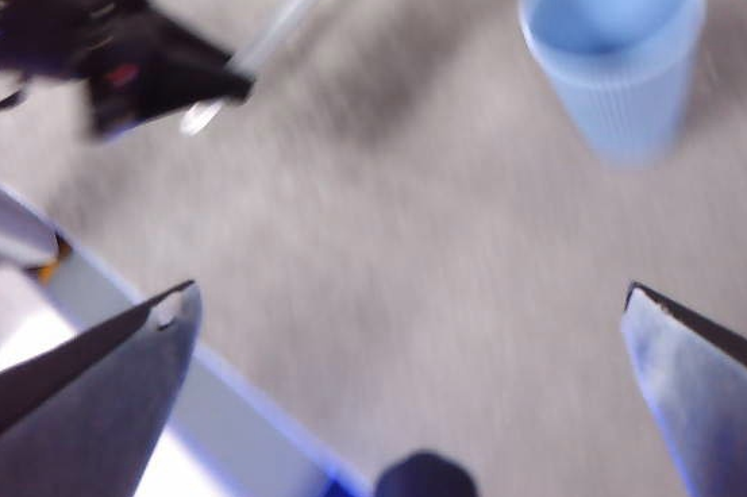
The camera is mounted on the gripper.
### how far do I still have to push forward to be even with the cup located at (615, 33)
22 centimetres.

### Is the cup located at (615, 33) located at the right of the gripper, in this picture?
Yep.

